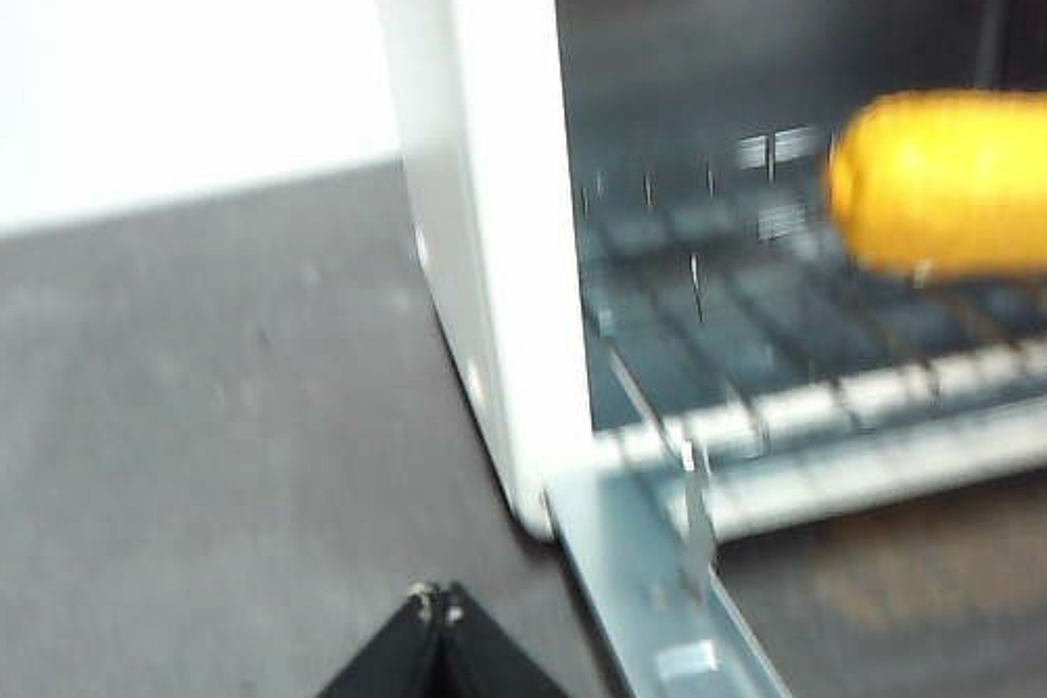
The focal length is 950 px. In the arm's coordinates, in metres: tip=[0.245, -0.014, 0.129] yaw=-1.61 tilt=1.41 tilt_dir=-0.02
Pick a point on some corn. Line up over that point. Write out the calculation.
Corn: pixel (979, 180)
Going straight down, the gripper lands: below the image
Gap right in the image ≈ 0.143 m
Gap up in the image ≈ 0.159 m
Image right, in the arm's axes = (cos(yaw), sin(yaw)) = (cos(-1.61), sin(-1.61)) = (-0.039, -0.999)
Image up, in the arm's axes = (-sin(yaw), cos(yaw)) = (0.999, -0.039)
Move = gap right * image right + gap up * image up = 0.143 * (-0.039, -0.999) + 0.159 * (0.999, -0.039) = (0.153, -0.149) m
Target = tip + move = (0.245, -0.014) + (0.153, -0.149) = (0.398, -0.163) m
Length of the move = sqrt(0.153^2 + (-0.149)^2) = 0.214 m
Already lined up (within 0.02 m)? 0.214 >= 0.02, so no
